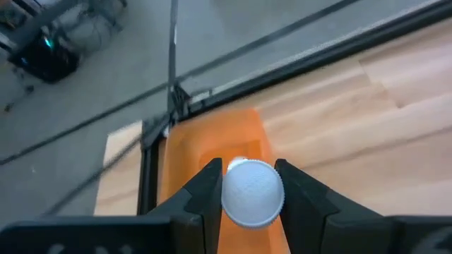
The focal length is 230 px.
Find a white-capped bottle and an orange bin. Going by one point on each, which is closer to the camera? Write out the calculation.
White-capped bottle: at (252, 193), depth: about 8.8 cm
Orange bin: at (211, 152), depth: about 34.4 cm
Depths: 8.8 < 34.4
Closer: white-capped bottle
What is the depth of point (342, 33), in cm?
135.7
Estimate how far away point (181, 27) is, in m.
2.156
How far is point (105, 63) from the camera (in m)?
2.483
